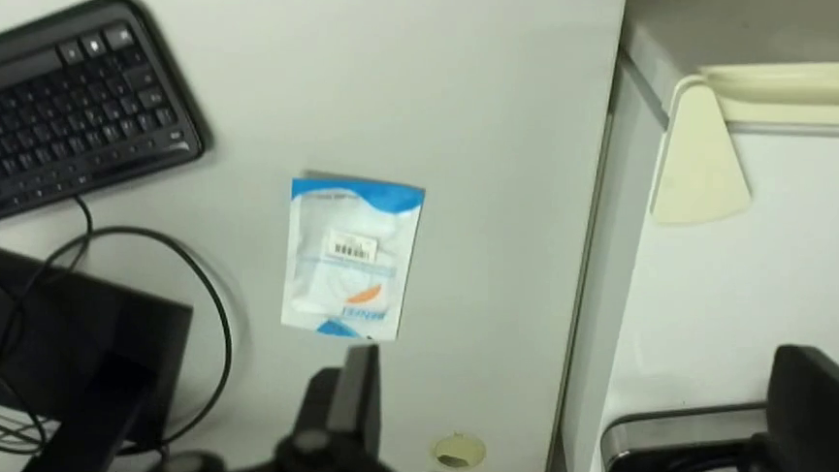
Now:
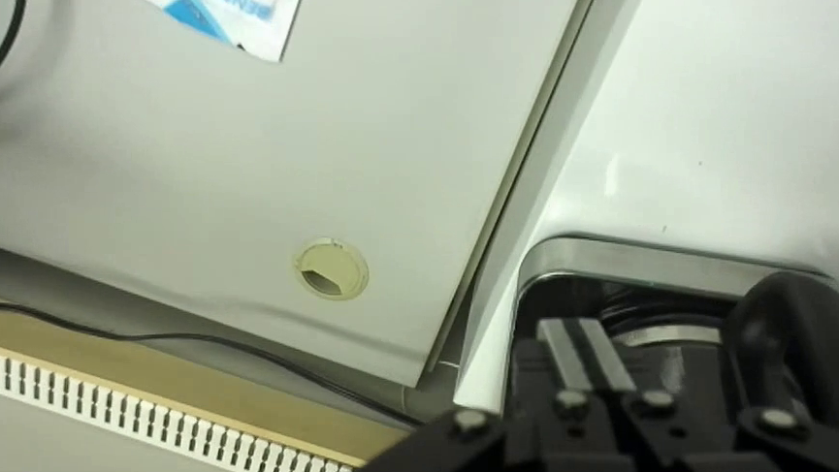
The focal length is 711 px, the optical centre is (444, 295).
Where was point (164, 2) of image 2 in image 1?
[315, 326]
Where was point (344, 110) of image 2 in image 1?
[445, 353]
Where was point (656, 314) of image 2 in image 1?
[697, 463]
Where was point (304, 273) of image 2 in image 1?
[439, 458]
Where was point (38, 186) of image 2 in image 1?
[240, 451]
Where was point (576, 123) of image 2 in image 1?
[609, 356]
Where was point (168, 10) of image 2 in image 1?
[318, 330]
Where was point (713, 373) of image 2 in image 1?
out of view
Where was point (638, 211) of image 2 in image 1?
[664, 395]
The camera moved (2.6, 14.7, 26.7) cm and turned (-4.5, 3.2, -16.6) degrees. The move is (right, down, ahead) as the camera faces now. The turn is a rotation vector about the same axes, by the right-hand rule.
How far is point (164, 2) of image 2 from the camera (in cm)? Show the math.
In image 1: (315, 326)
Lens distortion: small
With the camera's turn undone = (315, 326) rotated by (4.5, -3.2, 16.6) degrees = (278, 226)
Parallax in y = 226 - 2 = 224 px
Pixels from centre = 226 - 295 = -69 px
Depth = (focal length * move down - pixels from centre * move ahead) / parallax = (711 * 14.7 - (-69) * 26.7) / 224 = (10451.7 - (-1842.3)) / 224 = 12294 / 224 = 54.9 cm
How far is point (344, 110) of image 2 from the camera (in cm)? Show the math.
In image 1: (445, 353)
Lens distortion: small
With the camera's turn undone = (445, 353) rotated by (4.5, -3.2, 16.6) degrees = (397, 290)
Parallax in y = 290 - 110 = 180 px
Pixels from centre = 290 - 295 = -5 px
Depth = (focal length * move down - pixels from centre * move ahead) / parallax = (711 * 14.7 - (-5) * 26.7) / 180 = (10451.7 - (-133.5)) / 180 = 10585.2 / 180 = 58.8 cm
